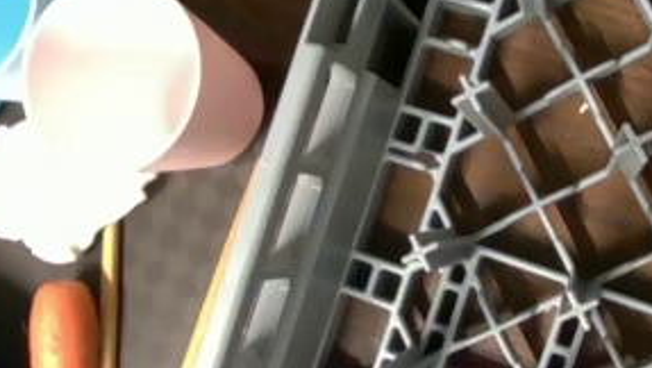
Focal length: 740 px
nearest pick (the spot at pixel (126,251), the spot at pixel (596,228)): spot at pixel (596,228)
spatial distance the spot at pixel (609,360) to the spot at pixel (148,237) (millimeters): 223
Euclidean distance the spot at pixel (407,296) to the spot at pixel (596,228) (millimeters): 85
